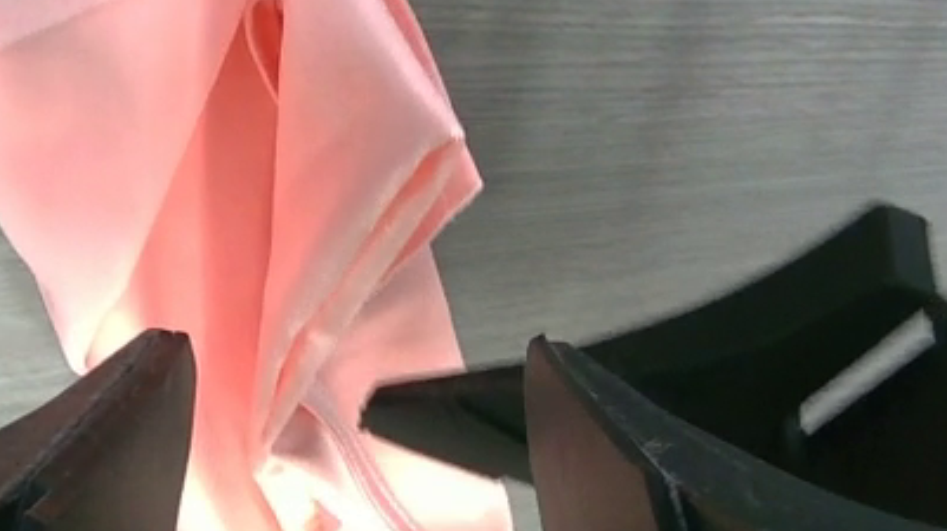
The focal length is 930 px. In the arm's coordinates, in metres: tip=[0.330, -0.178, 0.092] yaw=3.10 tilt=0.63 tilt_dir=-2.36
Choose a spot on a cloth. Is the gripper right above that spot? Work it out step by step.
Cloth: pixel (183, 93)
Going straight down, the gripper lands at: (280, 272)
Error right in the image ≈ -0.010 m
Error up in the image ≈ 0.031 m
Image right, in the arm's axes = (cos(yaw), sin(yaw)) = (cos(3.10), sin(3.10)) = (-0.999, 0.042)
Image up, in the arm's axes = (-sin(yaw), cos(yaw)) = (-0.042, -0.999)
Move = error right × image right + error up × image up = -0.010 × (-0.999, 0.042) + 0.031 × (-0.042, -0.999) = (0.009, -0.031) m
Target = tip + move = (0.330, -0.178) + (0.009, -0.031) = (0.339, -0.209) m
Length of the move = √(0.009² + (-0.031)²) = 0.032 m
Lined up (within 0.02 m)? 0.032 ≥ 0.02, so no
